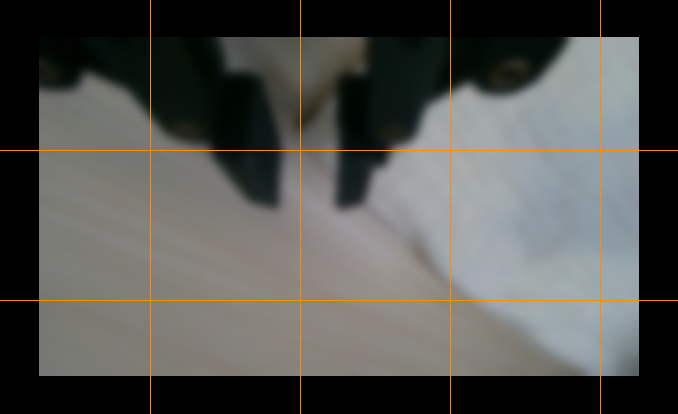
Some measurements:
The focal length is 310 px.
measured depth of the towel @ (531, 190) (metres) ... 0.149
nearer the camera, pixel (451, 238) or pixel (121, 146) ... pixel (121, 146)
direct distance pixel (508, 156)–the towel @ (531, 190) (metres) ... 0.025
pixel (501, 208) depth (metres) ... 0.153
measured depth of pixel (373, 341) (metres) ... 0.196
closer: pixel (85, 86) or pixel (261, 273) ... pixel (85, 86)
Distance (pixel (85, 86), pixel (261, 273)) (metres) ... 0.106
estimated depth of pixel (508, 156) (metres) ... 0.139
